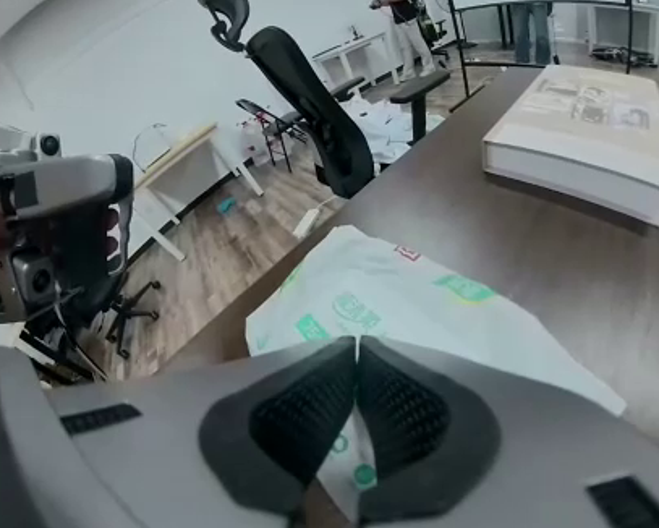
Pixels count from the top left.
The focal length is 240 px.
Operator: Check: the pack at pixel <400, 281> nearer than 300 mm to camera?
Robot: Yep
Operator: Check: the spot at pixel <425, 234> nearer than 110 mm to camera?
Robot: Nope
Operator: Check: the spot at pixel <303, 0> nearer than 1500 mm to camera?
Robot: Nope
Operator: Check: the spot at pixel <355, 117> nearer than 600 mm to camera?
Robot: Nope
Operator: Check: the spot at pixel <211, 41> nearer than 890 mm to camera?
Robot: Nope
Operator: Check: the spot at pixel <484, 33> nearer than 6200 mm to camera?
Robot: Yep
